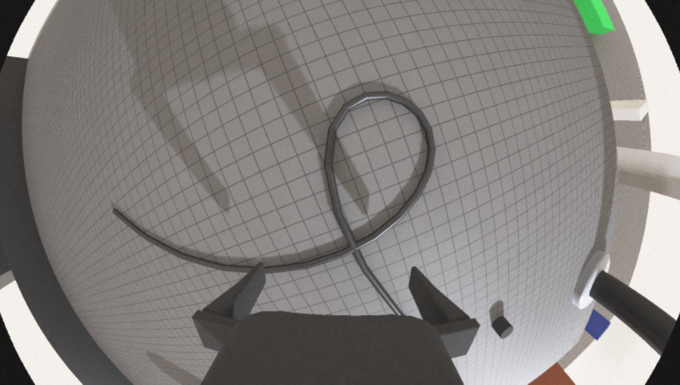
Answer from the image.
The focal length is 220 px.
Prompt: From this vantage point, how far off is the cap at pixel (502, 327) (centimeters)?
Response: Somewhere near 15 cm.

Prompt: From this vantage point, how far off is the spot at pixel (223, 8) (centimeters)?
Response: Somewhere near 11 cm.

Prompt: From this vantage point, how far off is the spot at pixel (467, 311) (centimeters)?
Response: Somewhere near 16 cm.

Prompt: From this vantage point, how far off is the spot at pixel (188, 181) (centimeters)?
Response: Somewhere near 13 cm.

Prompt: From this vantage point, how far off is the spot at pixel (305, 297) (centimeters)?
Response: Somewhere near 15 cm.

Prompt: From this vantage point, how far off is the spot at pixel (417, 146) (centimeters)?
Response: Somewhere near 13 cm.

